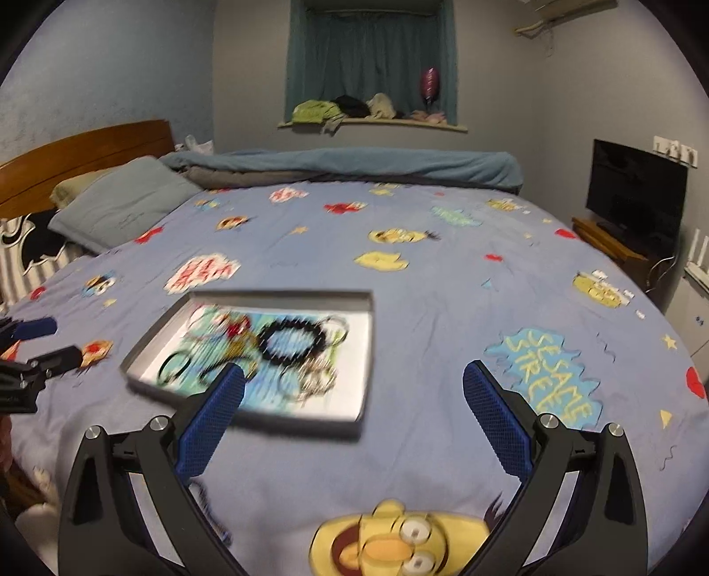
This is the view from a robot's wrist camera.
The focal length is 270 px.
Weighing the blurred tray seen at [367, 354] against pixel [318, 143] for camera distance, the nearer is the blurred tray seen at [367, 354].
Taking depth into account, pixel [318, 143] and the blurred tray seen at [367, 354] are 2.26 meters apart.
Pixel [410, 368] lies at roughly 0.28 meters from the camera.
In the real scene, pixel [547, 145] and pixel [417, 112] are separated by 1.27 meters, point to point.
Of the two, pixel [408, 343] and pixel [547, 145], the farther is pixel [547, 145].
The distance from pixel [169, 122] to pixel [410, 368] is 2.12 meters.
